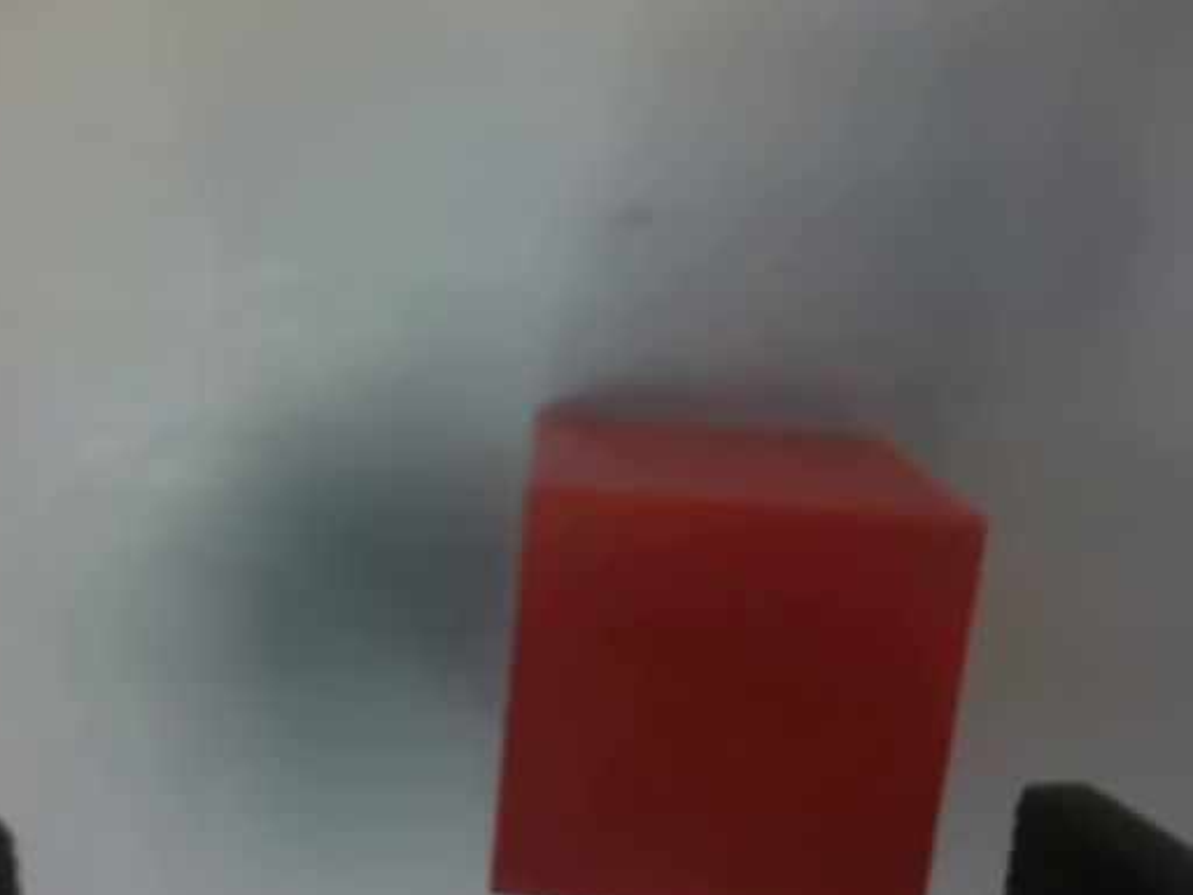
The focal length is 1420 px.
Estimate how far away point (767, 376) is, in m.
0.16
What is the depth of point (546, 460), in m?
0.14
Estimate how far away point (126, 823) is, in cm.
17.1
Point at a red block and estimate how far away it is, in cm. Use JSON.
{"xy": [744, 602], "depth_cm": 12.5}
